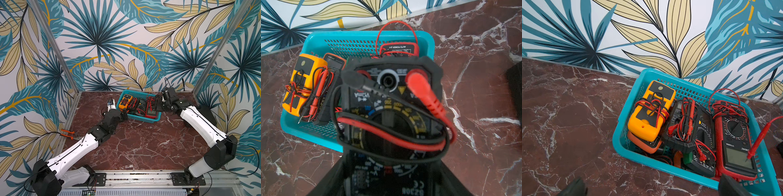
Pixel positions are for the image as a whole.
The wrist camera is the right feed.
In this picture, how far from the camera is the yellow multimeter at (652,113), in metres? 0.290 metres
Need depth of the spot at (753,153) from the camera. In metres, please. 0.325 metres
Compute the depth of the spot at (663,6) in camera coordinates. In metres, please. 0.417 metres
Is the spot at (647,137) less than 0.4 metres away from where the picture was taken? yep
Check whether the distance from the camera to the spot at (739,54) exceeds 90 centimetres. nope
